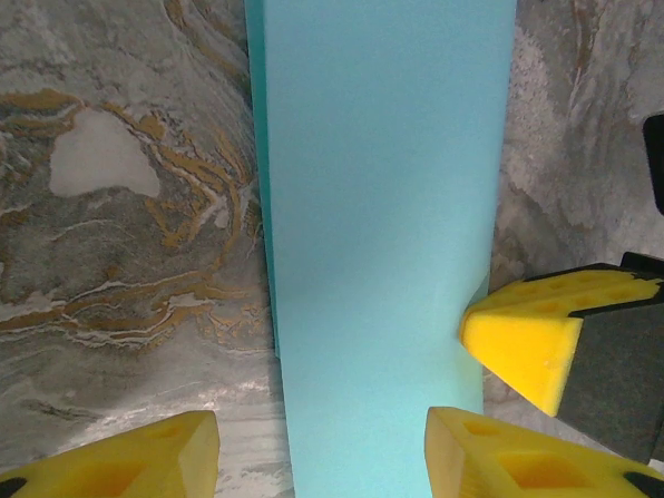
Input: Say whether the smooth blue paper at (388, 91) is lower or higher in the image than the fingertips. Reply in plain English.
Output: The smooth blue paper at (388, 91) is higher in the image.
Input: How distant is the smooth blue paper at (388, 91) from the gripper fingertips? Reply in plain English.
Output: Roughly 3.8 inches.
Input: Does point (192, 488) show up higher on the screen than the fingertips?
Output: No.
